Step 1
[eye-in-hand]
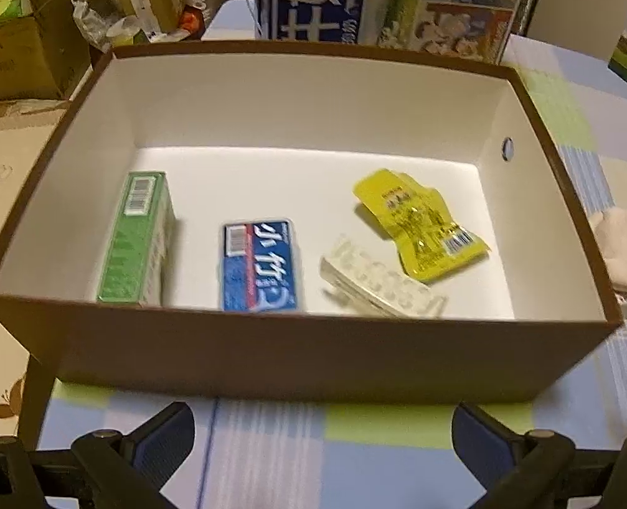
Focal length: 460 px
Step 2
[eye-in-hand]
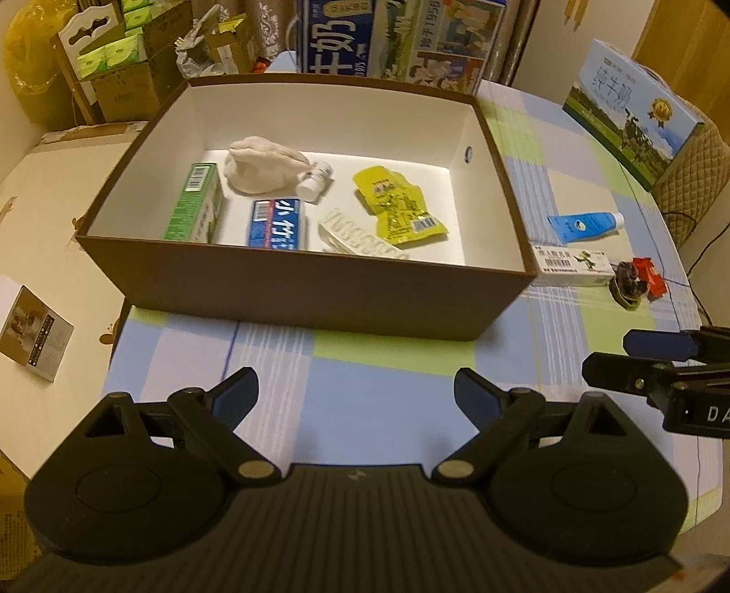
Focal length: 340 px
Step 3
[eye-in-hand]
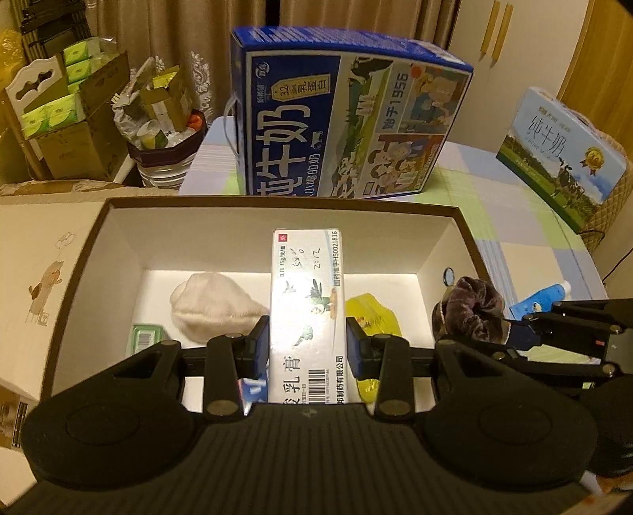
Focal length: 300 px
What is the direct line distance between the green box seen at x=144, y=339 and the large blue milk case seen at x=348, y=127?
Approximately 0.297 m
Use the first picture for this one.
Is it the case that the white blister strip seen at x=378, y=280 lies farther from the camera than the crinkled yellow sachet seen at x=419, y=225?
No
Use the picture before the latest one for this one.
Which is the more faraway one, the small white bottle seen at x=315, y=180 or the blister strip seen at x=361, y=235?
The small white bottle
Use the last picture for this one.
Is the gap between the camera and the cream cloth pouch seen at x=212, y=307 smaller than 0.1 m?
No
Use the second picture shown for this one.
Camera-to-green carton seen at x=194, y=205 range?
Approximately 0.291 m
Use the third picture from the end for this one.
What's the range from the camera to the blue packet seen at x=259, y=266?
Approximately 0.316 m
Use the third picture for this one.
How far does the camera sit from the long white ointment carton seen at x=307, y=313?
Approximately 0.146 m
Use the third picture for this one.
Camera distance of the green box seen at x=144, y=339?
Approximately 0.214 m
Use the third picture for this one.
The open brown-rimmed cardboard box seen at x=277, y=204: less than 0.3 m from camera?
Yes
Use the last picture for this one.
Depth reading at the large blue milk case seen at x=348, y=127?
Approximately 0.310 m
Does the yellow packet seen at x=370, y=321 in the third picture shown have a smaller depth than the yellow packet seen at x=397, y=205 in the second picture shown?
Yes
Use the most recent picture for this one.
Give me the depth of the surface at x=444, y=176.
Approximately 0.497 m
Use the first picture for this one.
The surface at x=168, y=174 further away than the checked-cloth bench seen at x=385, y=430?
Yes
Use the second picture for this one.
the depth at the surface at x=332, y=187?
Approximately 0.392 m
